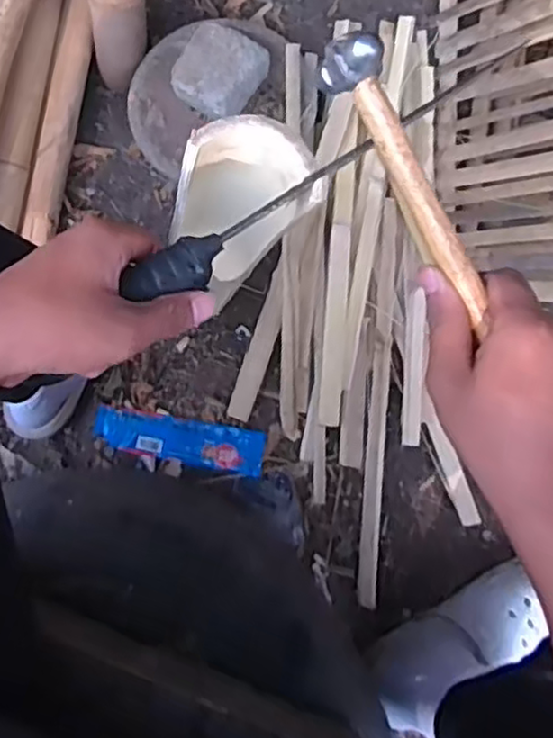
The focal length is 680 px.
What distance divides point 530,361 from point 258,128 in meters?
0.191

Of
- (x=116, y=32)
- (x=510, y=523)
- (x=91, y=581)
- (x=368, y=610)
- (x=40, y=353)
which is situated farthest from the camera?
(x=368, y=610)

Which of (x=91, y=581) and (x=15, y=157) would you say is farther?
(x=15, y=157)

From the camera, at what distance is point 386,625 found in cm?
90.9

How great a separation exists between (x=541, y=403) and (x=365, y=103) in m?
0.177

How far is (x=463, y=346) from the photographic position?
39.1 centimetres

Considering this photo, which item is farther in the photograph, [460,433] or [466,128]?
[466,128]

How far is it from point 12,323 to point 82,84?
66.7 cm

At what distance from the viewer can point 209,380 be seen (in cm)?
91.1

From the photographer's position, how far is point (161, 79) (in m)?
0.839

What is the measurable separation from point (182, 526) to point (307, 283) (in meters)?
0.353

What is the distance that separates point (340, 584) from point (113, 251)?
2.134 ft

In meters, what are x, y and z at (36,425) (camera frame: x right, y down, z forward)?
(-0.295, 0.064, 0.828)

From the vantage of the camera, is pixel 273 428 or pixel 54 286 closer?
pixel 54 286

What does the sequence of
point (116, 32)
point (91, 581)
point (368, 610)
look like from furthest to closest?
point (368, 610) > point (116, 32) > point (91, 581)

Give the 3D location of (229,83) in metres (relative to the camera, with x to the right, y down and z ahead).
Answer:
(-0.059, -0.364, 0.809)

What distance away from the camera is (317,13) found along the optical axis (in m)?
0.932

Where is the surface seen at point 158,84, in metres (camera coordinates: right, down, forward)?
(-0.157, -0.383, 0.843)

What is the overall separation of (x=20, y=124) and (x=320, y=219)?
16.38 inches

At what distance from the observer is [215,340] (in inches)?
36.01

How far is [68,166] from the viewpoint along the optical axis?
868mm

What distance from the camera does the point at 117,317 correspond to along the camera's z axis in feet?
1.095

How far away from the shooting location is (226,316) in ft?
3.028
